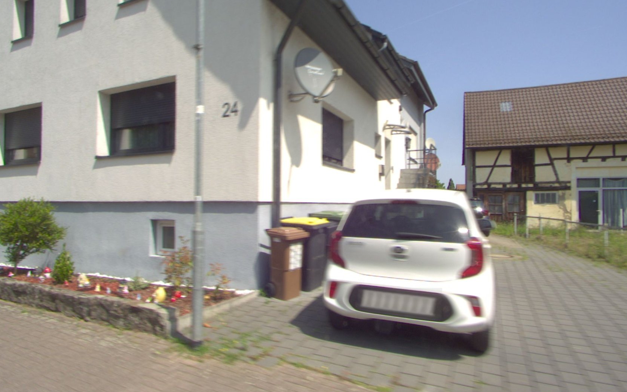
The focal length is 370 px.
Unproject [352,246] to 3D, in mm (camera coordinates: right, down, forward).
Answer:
(375, 466, 3561)

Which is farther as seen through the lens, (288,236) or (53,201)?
(53,201)

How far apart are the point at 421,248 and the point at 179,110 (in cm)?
448

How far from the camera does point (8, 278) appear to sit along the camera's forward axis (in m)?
5.51

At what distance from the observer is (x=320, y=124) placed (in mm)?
7135

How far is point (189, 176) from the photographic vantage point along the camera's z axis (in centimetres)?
583

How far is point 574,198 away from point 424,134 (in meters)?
8.71

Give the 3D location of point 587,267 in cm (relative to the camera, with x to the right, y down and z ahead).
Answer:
(572, 144, 774)

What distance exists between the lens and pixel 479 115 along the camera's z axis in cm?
2296

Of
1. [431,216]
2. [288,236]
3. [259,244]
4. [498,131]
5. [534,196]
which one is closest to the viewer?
[431,216]

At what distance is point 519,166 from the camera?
67.2 feet

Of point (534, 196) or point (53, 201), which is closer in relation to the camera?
point (53, 201)

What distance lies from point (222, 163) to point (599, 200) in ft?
69.9

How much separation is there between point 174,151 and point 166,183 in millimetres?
531

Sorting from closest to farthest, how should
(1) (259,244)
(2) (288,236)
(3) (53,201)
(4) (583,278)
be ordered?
(2) (288,236) → (1) (259,244) → (4) (583,278) → (3) (53,201)

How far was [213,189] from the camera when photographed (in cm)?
562

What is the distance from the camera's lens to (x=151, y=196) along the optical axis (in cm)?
622

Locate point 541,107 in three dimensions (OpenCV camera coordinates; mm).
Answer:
(13633, -5097, 22182)

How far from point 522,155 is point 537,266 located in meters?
14.9

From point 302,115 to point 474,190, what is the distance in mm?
17622

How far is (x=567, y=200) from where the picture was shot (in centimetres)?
1957

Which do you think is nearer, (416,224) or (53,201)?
(416,224)

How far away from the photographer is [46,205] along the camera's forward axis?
281 inches
